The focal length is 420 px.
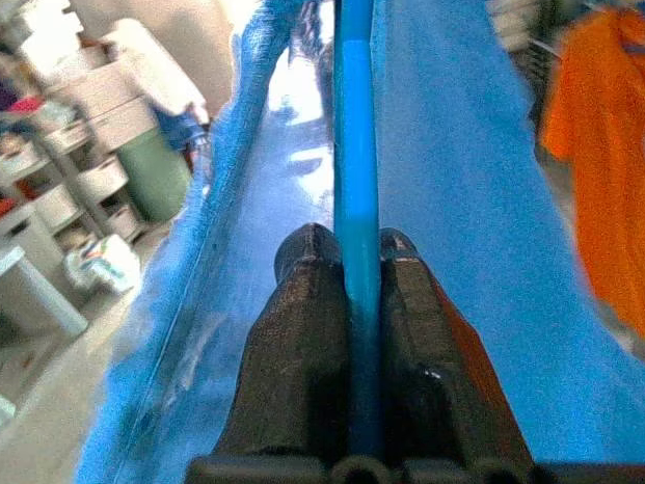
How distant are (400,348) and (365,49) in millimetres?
77

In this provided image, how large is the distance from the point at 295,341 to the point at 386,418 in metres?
0.021

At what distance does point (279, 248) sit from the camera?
92 mm

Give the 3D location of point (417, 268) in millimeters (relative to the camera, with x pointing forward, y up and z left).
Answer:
(80, -5, -18)

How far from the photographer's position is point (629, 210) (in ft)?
2.458

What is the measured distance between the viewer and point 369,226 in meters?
0.081

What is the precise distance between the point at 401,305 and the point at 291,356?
21 millimetres

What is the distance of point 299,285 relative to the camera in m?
0.072

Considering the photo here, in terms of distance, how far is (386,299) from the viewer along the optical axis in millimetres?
74

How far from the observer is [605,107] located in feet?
2.381

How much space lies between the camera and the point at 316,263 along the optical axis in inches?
3.07

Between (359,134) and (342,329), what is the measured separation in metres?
0.047

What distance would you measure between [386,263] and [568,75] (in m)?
0.850

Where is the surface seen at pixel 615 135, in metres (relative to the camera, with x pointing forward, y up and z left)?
(0.725, 0.182, -0.500)

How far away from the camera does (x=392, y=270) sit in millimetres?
79

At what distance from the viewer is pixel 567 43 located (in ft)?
2.406

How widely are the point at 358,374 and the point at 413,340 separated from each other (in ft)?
0.040

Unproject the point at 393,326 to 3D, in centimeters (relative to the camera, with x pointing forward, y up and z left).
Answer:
(6.8, -1.3, -1.1)
